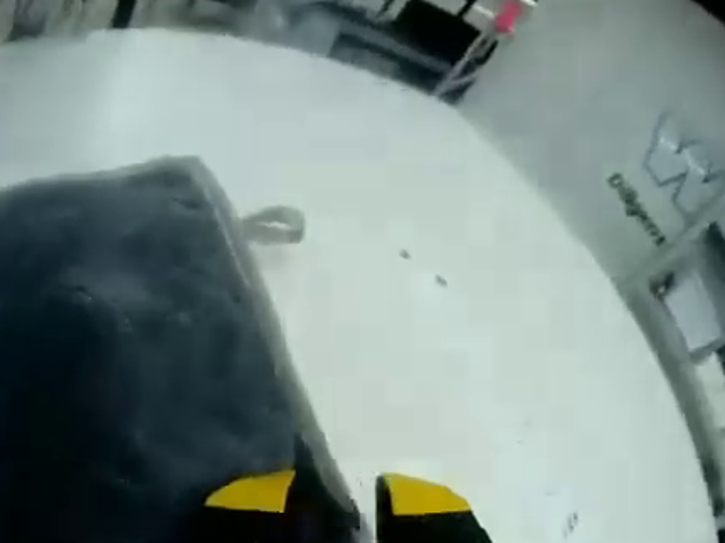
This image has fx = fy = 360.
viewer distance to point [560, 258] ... 472 millimetres
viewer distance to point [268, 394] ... 110 millimetres
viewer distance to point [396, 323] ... 206 millimetres
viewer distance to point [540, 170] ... 2118 millimetres
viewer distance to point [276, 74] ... 399 millimetres
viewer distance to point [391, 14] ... 3141 millimetres
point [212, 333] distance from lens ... 107 millimetres
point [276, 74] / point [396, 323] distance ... 365 millimetres
